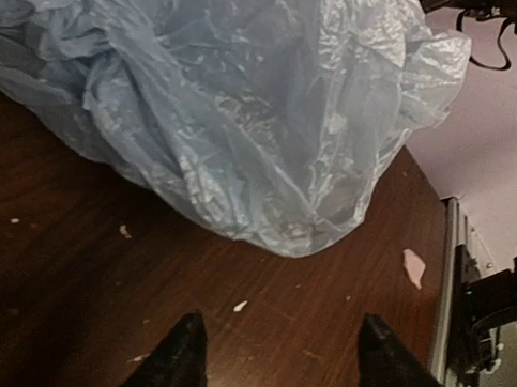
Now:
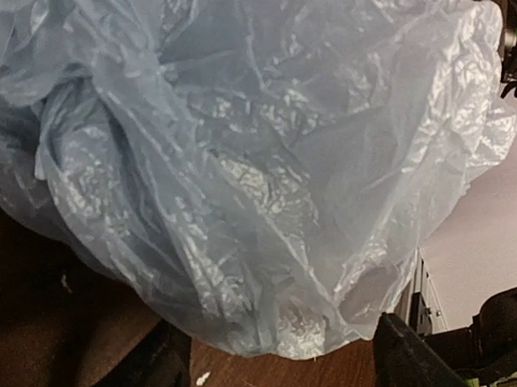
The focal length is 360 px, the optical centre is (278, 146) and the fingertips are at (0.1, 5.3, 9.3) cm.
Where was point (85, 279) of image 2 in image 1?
[143, 227]
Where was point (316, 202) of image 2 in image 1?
[283, 121]
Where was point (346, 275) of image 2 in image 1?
[317, 178]
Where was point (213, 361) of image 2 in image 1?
[249, 293]
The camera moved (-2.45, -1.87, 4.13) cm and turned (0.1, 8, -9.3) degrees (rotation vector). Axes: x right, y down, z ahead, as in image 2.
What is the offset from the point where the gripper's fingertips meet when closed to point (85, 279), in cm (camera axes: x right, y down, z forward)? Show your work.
In image 1: (143, 227)
Lens distortion: too large to triangulate
Depth by eye ≈ 10.1 cm
Right of the camera ≈ -6.3 cm
Down from the camera ≈ 4.3 cm
From the fingertips = (right, down, depth) - fingertips = (-6.3, 4.3, 10.1) - (0.1, 5.3, 9.3) = (-6.4, -1.0, 0.8) cm
Between the fingers? no
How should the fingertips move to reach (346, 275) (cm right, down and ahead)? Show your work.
In image 1: (317, 178)
Lens distortion: small
With the camera's turn undone = (317, 178) rotated by (-0.1, -8, 9.3) degrees = (261, 180)
Parallax in y = 180 - 275 = -95 px
Pixels from centre = 180 - 146 = 34 px
Depth = (focal length × move down - pixels from centre × move ahead) / parallax = (360 × (-1.87) - 34 × 4.13) / (-95) = (-673.2 - 140.42) / (-95) = -813.62 / (-95) = 8.6 cm
Right of the camera ≈ 1.7 cm
Down from the camera ≈ 3.2 cm
From the fingertips = (right, down, depth) - fingertips = (1.7, 3.2, 8.6) - (0.1, 5.3, 9.3) = (1.6, -2.1, -0.7) cm
Between the fingers? no
